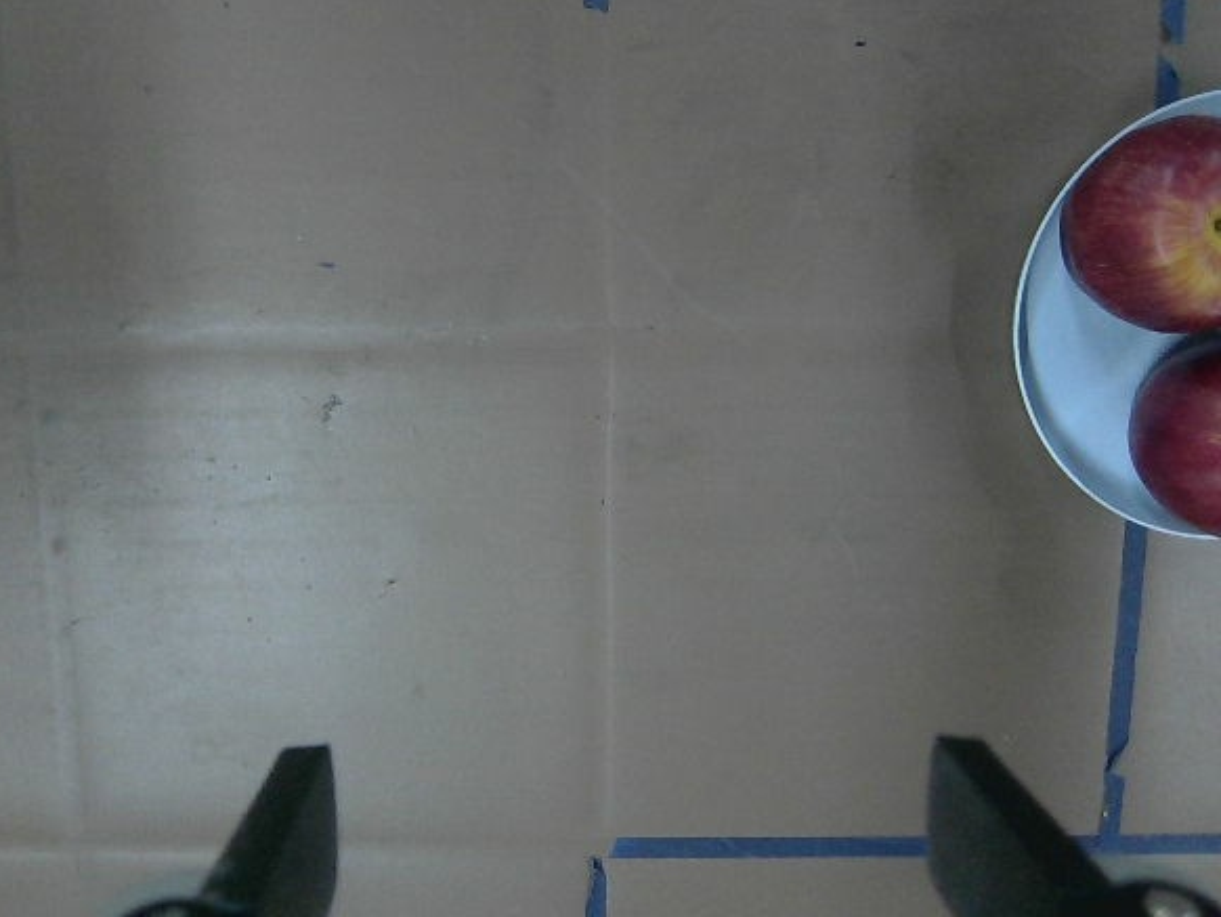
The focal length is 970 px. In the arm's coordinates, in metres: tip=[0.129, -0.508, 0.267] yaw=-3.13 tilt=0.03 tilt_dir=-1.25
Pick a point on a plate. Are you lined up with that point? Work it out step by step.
Plate: pixel (1083, 361)
Going straight down, the gripper lands at: (592, 500)
Offset right in the picture ~ 0.207 m
Offset up in the picture ~ 0.057 m
Picture right, in the arm's axes = (cos(yaw), sin(yaw)) = (cos(-3.13), sin(-3.13)) = (-1.000, -0.012)
Picture up, in the arm's axes = (-sin(yaw), cos(yaw)) = (0.012, -1.000)
Move = offset right * picture right + offset up * picture up = 0.207 * (-1.000, -0.012) + 0.057 * (0.012, -1.000) = (-0.206, -0.059) m
Goal = tip + move = (0.129, -0.508) + (-0.206, -0.059) = (-0.077, -0.567) m
Length of the move = sqrt((-0.206)**2 + (-0.059)**2) = 0.214 m
Lined up (within 0.02 m)? 0.214 >= 0.02, so no
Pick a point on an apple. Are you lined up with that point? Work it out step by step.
Apple: pixel (1140, 225)
Going straight down, the gripper lands at: (592, 500)
Offset right in the picture ~ 0.193 m
Offset up in the picture ~ 0.106 m
Picture right, in the arm's axes = (cos(yaw), sin(yaw)) = (cos(-3.13), sin(-3.13)) = (-1.000, -0.012)
Picture up, in the arm's axes = (-sin(yaw), cos(yaw)) = (0.012, -1.000)
Move = offset right * picture right + offset up * picture up = 0.193 * (-1.000, -0.012) + 0.106 * (0.012, -1.000) = (-0.192, -0.108) m
Goal = tip + move = (0.129, -0.508) + (-0.192, -0.108) = (-0.063, -0.616) m
Length of the move = sqrt((-0.192)**2 + (-0.108)**2) = 0.220 m
Lined up (within 0.02 m)? 0.220 >= 0.02, so no
